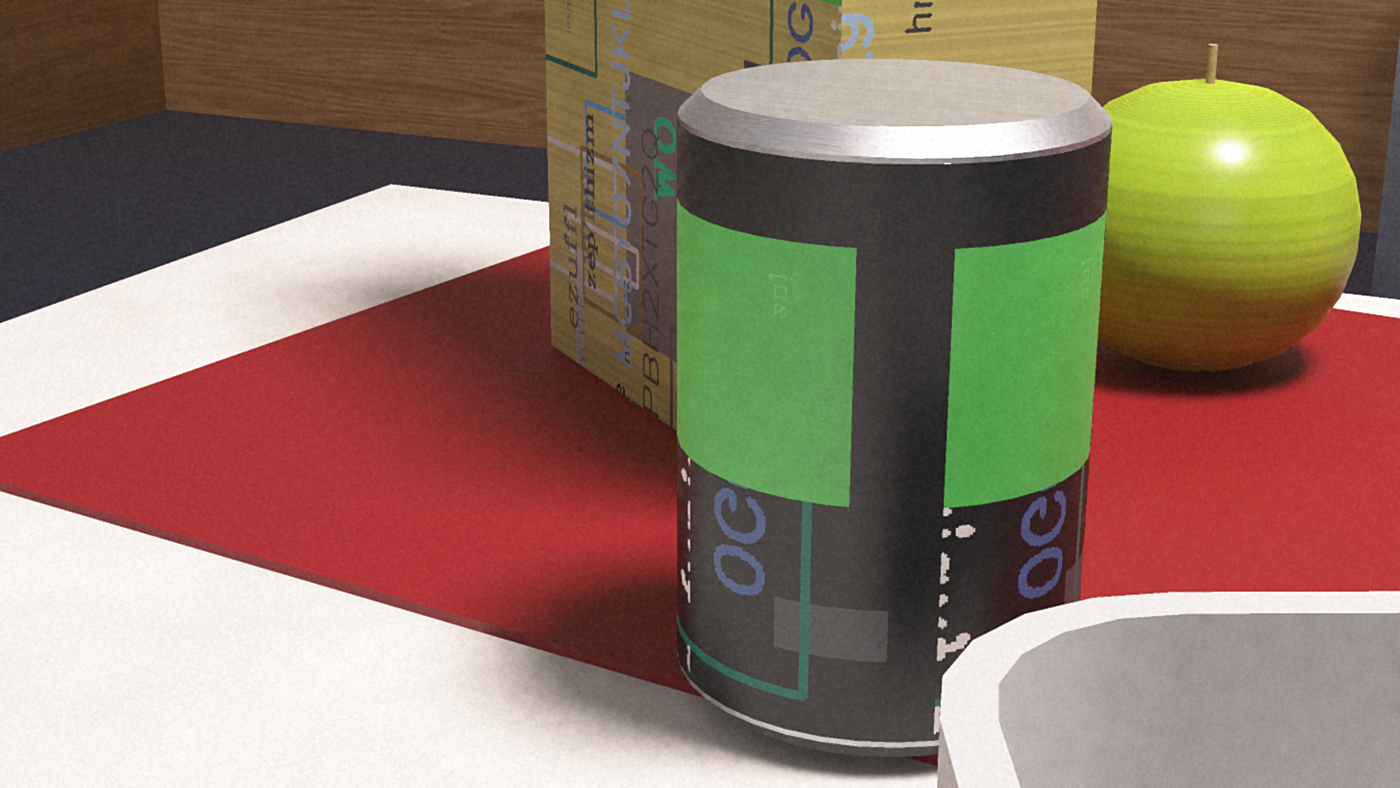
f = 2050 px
Relative to the camera, the can at (879, 382) sits at a depth of 13 inches.
By my estimate, the point at (9, 748) is 14 inches from the camera.
In this photo, of the point at (704, 61) and the point at (32, 163), the one closer to the camera is the point at (704, 61).
The point at (1064, 349) appears at a camera distance of 13 inches.
Of the point at (1366, 42) and the point at (1369, 315), the one with the larger depth is the point at (1366, 42).
The estimated depth of the point at (138, 513) from the camera is 18 inches.
